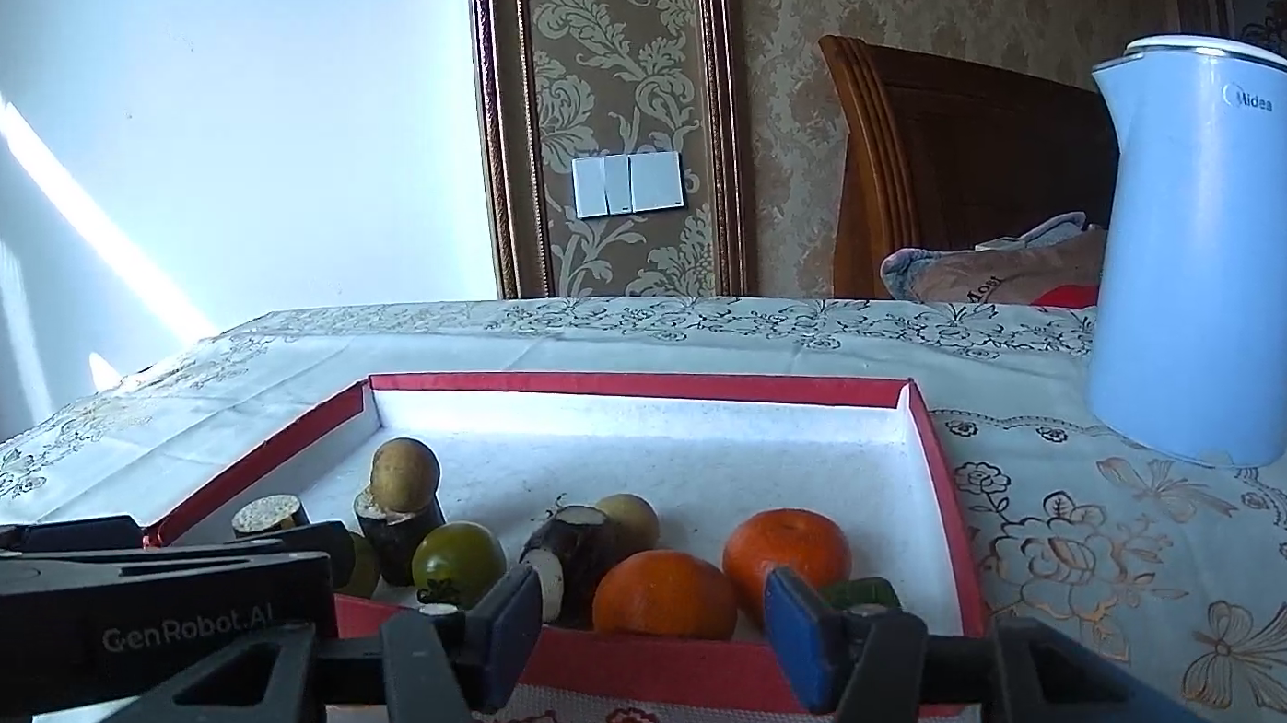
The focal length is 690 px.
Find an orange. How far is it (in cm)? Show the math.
Location: (660, 591)
Edge pixels: (597, 588), (735, 597)
Apparent size = √((735 - 597)² + (597 - 588)²) = 138 px
Real size ≈ 4.1 cm
Depth = focal length × real size / apparent size = 690 × 4.1 / 138 = 20.5 cm
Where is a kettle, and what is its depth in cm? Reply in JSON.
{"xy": [1207, 333], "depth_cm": 27.4}
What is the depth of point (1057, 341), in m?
0.479
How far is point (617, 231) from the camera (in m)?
1.021
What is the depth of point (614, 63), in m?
0.933
